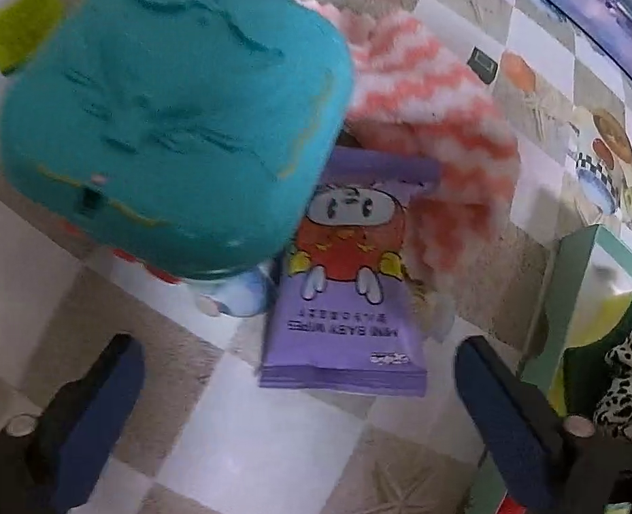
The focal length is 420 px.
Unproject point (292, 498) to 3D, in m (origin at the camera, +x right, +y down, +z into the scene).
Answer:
(-0.009, 0.100, 0.151)

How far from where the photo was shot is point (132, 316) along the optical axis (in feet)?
0.493

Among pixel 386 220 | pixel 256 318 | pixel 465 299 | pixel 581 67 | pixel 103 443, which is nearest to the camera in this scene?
pixel 103 443

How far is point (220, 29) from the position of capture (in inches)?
3.46

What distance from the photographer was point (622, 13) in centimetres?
24.8

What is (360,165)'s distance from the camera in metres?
0.152

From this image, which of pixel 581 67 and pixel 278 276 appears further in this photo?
pixel 581 67

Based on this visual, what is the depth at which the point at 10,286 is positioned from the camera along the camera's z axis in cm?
13.7

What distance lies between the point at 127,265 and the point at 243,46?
103 millimetres

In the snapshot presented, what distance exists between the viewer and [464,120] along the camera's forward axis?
0.147 m

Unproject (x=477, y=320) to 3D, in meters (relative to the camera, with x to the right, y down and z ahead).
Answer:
(0.078, 0.031, 0.189)

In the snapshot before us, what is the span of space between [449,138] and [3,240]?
190 mm

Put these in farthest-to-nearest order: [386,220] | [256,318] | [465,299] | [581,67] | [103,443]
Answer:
[581,67] → [465,299] → [256,318] → [386,220] → [103,443]

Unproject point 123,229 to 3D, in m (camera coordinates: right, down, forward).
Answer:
(-0.040, -0.005, 0.079)

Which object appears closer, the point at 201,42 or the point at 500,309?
the point at 201,42

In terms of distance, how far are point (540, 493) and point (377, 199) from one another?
109 mm

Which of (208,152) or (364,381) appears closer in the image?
(208,152)

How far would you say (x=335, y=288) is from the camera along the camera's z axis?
0.145 m

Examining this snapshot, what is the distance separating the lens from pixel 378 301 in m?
0.140

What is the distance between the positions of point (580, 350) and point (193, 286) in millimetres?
176

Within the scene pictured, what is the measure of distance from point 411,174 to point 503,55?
159 mm

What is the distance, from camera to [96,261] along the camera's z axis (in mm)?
150

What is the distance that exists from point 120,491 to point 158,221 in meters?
0.124
